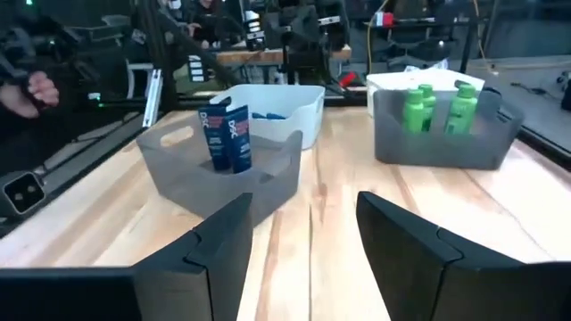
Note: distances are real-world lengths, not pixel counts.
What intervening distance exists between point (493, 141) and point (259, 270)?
0.36 metres

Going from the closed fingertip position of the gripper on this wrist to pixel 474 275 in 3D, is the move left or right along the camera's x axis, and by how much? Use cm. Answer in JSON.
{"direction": "right", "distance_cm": 2.6}

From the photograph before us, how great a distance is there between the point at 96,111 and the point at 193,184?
63.8 cm

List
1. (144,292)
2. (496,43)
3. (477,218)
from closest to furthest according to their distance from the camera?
(144,292) < (477,218) < (496,43)

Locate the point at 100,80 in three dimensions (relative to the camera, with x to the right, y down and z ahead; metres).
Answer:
(-0.489, -0.206, 0.768)

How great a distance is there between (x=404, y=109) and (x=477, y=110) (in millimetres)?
139

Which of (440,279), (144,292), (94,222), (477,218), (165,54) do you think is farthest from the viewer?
(165,54)

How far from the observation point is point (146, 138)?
0.39 m

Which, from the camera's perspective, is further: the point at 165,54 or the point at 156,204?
the point at 165,54

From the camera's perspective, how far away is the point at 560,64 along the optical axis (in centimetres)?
411.7

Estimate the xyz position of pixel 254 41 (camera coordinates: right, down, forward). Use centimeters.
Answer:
(-5.5, -22.0, 54.7)

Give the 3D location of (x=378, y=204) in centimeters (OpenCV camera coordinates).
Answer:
(3.1, 1.5, 9.6)

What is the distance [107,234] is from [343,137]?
15.85 inches

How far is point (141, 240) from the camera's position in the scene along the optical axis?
32.5 centimetres

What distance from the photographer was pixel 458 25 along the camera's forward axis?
3.97 meters

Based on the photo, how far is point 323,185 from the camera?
40.9 centimetres

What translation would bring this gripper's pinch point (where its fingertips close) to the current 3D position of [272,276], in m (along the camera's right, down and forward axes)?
(-0.021, 0.093, 0.162)

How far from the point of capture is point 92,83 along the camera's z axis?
759 mm

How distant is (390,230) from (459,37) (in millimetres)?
5018

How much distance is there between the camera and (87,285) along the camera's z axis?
0.04m

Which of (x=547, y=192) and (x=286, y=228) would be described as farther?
(x=547, y=192)

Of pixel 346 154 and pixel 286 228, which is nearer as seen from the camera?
pixel 286 228

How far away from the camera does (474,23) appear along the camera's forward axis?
3.92 meters

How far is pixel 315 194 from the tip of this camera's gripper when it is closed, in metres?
0.28

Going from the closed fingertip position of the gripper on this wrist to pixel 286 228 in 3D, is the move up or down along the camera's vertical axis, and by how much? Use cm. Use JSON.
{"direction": "down", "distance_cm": 6.2}

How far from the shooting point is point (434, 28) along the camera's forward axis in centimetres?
406.3
